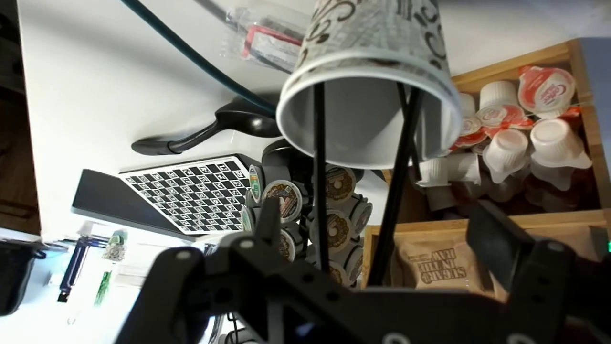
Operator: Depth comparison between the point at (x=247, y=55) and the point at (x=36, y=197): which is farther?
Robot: point at (x=36, y=197)
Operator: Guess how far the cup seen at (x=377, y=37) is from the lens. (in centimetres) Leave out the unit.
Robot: 14.5
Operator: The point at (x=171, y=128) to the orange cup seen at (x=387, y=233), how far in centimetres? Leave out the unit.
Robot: not in view
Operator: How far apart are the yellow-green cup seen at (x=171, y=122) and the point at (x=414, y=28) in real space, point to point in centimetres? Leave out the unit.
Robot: not in view
